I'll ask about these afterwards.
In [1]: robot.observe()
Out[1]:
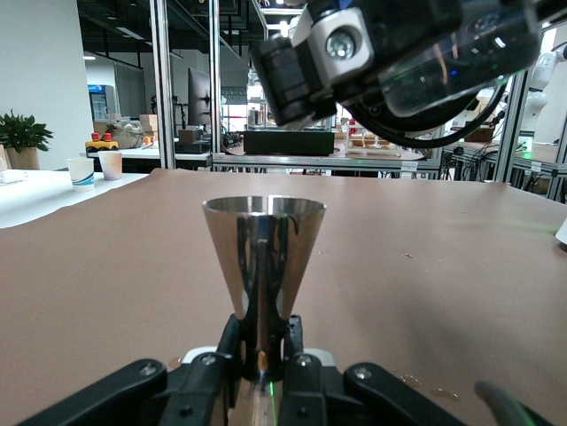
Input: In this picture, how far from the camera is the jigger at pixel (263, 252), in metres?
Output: The camera is separated from the jigger at pixel (263, 252) by 0.106 m.
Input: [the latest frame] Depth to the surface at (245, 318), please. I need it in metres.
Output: The surface at (245, 318) appears at a camera distance of 0.121 m.
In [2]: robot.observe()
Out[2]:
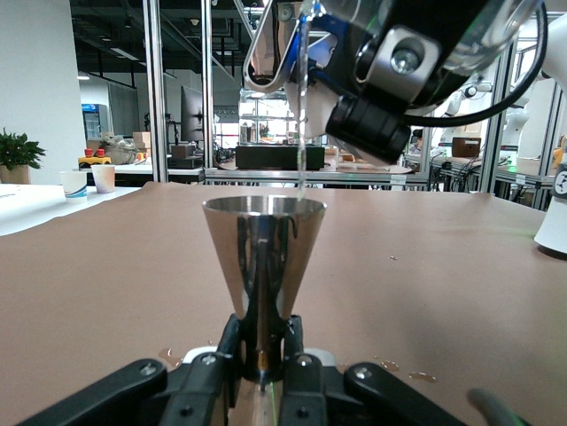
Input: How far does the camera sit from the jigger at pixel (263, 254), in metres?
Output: In camera coordinates, the jigger at pixel (263, 254) has a depth of 0.110 m.
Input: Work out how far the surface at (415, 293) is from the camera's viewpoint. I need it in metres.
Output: In this image, the depth of the surface at (415, 293) is roughly 0.420 m.
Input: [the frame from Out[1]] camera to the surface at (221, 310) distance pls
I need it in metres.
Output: The range from the camera to the surface at (221, 310) is 0.364 m.
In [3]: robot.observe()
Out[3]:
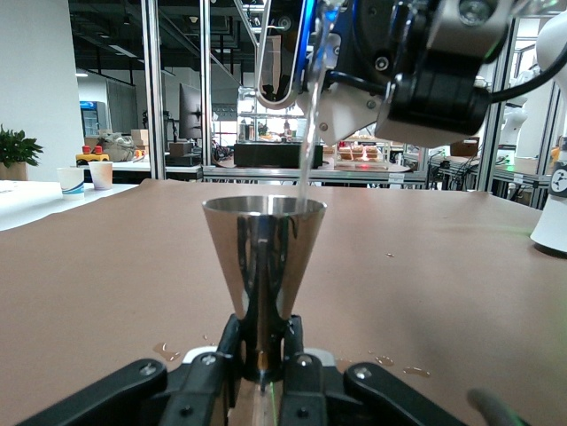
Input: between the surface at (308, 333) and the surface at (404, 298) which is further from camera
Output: Comparing how far the surface at (308, 333) and the surface at (404, 298) are from the camera, the farther is the surface at (404, 298).
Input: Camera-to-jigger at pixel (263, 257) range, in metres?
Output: The estimated depth of the jigger at pixel (263, 257) from the camera is 0.112 m.
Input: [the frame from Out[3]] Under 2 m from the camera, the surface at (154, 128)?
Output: yes
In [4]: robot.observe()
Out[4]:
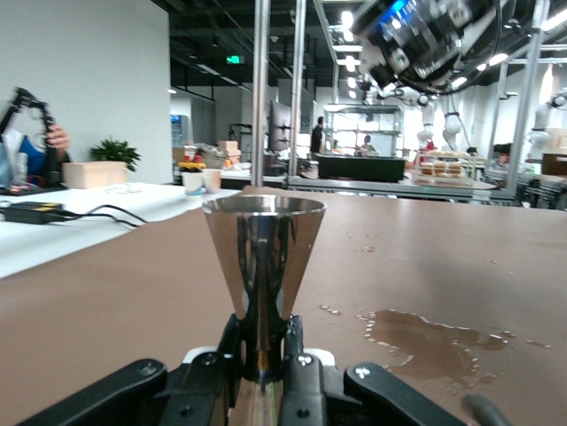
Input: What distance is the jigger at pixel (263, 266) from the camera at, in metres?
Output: The jigger at pixel (263, 266) has a depth from the camera of 0.111 m.
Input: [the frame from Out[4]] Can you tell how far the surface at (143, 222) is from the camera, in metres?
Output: The depth of the surface at (143, 222) is 0.769 m.
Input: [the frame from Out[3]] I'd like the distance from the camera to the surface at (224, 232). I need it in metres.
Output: The surface at (224, 232) appears at a camera distance of 0.113 m.
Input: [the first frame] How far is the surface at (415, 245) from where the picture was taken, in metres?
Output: As far as I can tell, the surface at (415, 245) is 0.568 m from the camera.
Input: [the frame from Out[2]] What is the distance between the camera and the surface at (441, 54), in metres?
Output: The surface at (441, 54) appears at a camera distance of 0.165 m.
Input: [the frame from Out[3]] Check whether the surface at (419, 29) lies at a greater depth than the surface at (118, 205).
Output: no
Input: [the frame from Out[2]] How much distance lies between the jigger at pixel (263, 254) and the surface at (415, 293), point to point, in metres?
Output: Between the jigger at pixel (263, 254) and the surface at (415, 293), the distance is 0.360 m.
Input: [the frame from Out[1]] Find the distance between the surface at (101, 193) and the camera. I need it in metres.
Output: The distance between the lens and the surface at (101, 193) is 0.907 m.
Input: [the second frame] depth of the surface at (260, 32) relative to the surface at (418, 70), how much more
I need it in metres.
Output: The camera's distance to the surface at (260, 32) is greater than its distance to the surface at (418, 70) by 0.086 m.
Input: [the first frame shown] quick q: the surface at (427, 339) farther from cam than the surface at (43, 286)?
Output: no
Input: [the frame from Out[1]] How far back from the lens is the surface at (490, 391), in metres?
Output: The estimated depth of the surface at (490, 391) from the camera is 0.261 m.
